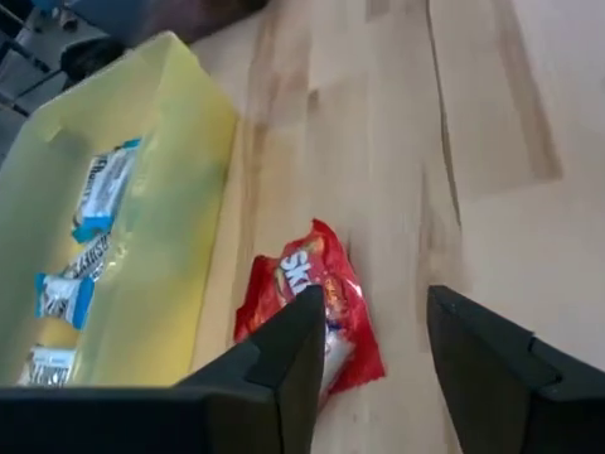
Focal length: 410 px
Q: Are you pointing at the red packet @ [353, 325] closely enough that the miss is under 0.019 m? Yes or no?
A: no
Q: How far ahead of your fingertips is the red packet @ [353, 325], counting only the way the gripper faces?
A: 5.8 cm
